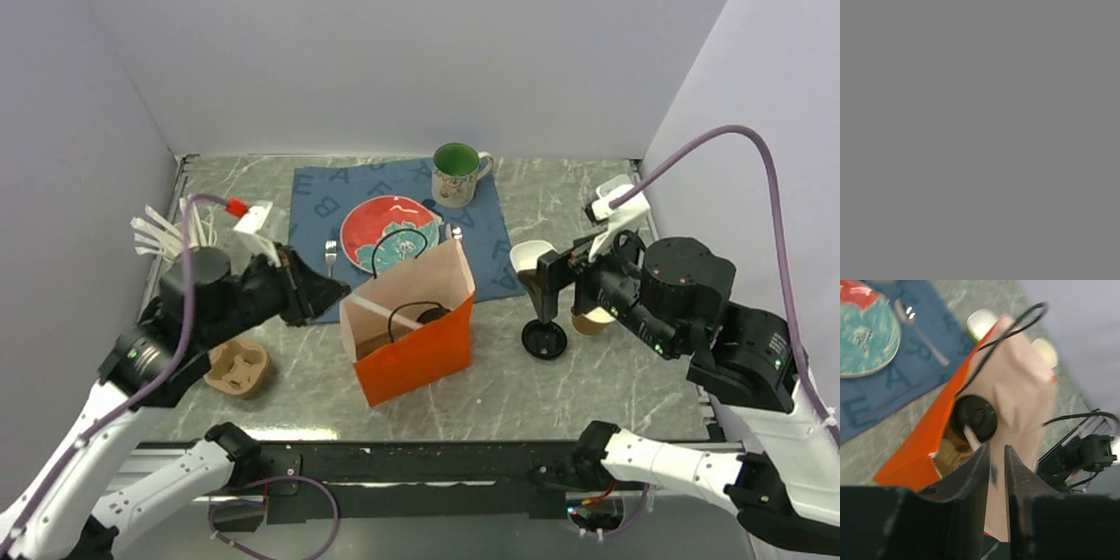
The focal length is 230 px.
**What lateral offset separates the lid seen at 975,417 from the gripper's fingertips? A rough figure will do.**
49 millimeters to the left.

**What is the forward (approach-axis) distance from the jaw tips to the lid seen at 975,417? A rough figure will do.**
169 millimeters.

